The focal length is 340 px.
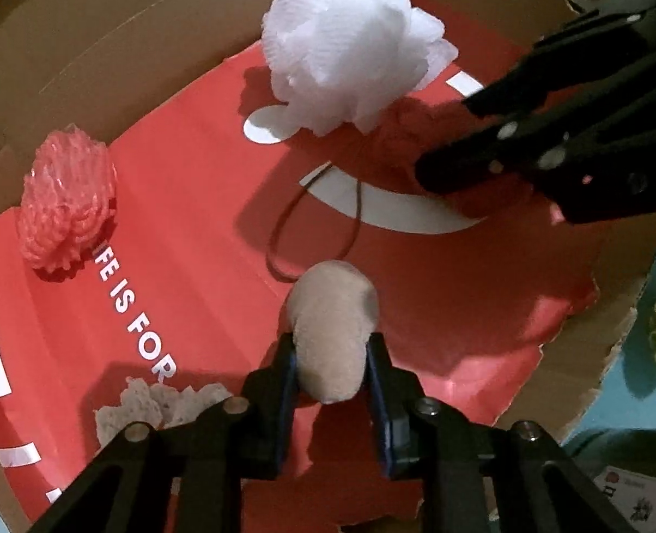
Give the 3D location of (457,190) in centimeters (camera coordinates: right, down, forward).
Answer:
(5.1, -3.0, 12.3)

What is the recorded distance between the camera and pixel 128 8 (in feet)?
0.379

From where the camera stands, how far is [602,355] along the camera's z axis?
8.8 centimetres

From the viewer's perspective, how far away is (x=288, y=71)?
0.439ft

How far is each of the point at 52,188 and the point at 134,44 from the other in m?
0.094

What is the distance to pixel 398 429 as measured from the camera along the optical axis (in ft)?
0.238

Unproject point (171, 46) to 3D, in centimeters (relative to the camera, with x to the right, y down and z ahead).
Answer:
(-9.6, -13.4, 15.5)

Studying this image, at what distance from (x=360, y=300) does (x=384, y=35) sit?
0.115 m

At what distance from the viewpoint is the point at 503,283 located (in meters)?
0.134

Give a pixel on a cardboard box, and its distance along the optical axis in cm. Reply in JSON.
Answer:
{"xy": [139, 17], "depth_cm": 12.5}

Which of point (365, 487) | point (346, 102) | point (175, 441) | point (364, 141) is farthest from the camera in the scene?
point (364, 141)

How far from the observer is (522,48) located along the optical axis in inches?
5.98

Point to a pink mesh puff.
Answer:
(68, 203)

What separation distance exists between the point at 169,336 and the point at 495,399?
14.2 centimetres

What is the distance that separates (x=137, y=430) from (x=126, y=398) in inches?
1.83

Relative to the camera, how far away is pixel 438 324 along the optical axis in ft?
0.428

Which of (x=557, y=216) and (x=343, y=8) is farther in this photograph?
(x=557, y=216)

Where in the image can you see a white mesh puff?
(346, 55)

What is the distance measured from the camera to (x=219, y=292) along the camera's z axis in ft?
0.463

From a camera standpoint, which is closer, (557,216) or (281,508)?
(281,508)
